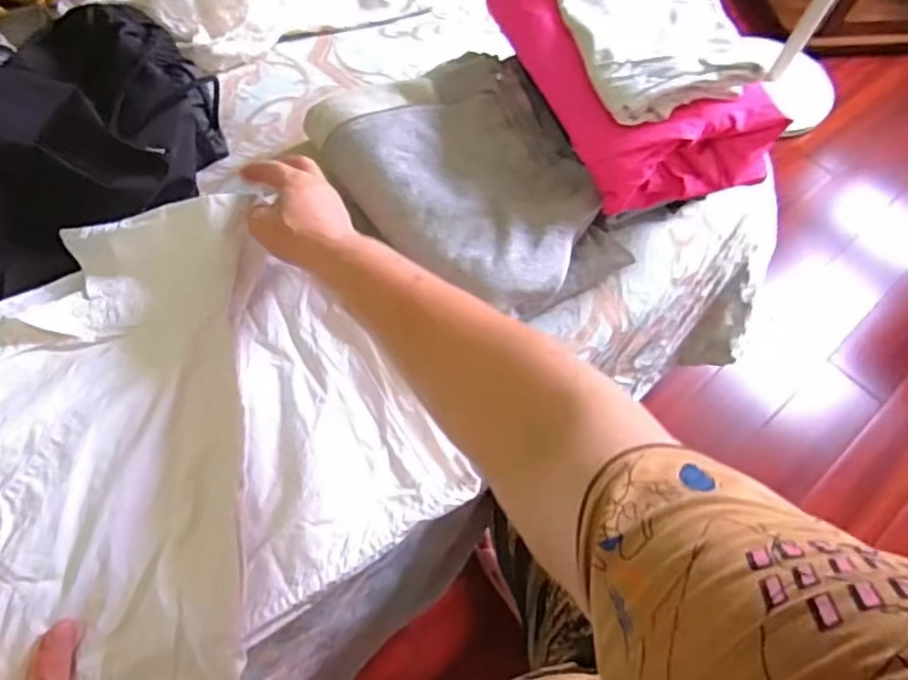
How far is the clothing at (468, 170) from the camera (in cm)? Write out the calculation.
Edge pixels: (391, 83), (535, 317)
True span ~ 26.9 cm
Apparent span = sqrt((535 - 391)**2 + (317 - 83)**2) = 275 px
Focal length ~ 640 px
Distance from the camera = focal length * true span / apparent span = 640 * 26.9 / 275 = 62.6 cm
